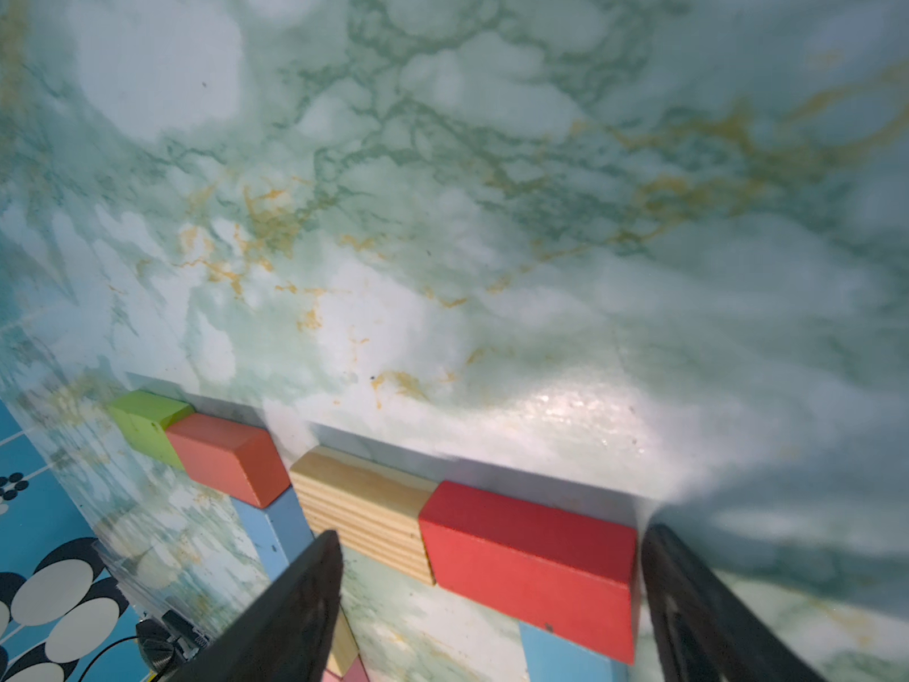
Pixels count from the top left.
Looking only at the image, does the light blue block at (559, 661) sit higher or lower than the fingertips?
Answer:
In the image, the light blue block at (559, 661) appears lower than the fingertips.
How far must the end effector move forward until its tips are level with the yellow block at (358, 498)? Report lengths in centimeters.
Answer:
That'd be 2.4 cm.
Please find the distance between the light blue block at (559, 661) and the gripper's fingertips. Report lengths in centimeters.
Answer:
About 4.7 cm.
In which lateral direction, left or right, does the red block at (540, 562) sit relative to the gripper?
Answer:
From what I can see, right.
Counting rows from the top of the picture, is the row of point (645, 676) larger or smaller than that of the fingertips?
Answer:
The row number is larger for point (645, 676).
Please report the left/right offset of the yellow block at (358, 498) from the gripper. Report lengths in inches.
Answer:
Something like 1.6 in left.
